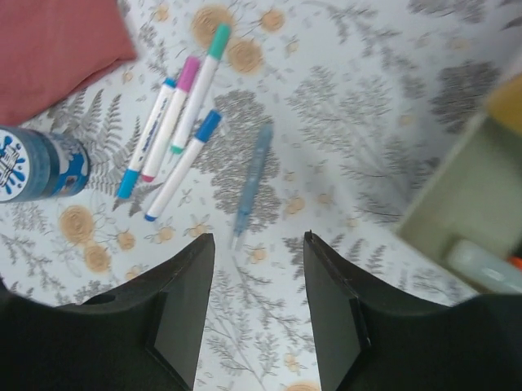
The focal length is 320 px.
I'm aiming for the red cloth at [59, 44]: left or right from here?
left
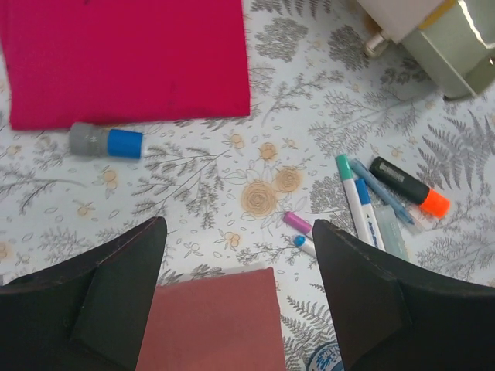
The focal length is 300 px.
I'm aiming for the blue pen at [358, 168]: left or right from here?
right
